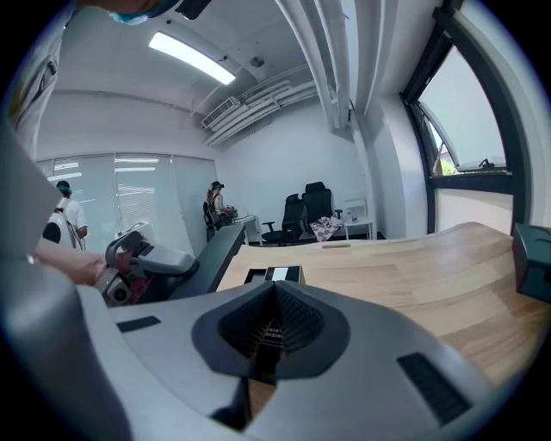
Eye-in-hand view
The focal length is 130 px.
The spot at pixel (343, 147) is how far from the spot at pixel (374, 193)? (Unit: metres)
about 0.97 metres

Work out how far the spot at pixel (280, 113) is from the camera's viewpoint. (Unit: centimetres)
about 238 centimetres

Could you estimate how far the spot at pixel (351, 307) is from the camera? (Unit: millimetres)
about 70 millimetres

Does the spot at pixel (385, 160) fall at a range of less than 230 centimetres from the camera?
yep

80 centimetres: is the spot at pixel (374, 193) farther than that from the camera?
yep

